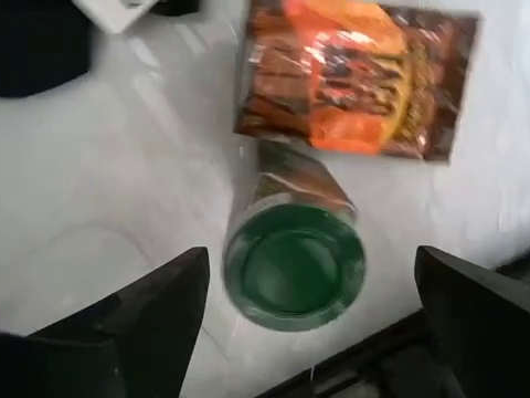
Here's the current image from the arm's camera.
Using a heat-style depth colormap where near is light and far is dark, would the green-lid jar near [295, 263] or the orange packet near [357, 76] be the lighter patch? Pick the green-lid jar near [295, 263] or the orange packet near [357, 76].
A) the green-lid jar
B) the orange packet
A)
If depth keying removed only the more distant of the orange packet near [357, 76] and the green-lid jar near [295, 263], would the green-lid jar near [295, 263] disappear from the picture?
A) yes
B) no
B)
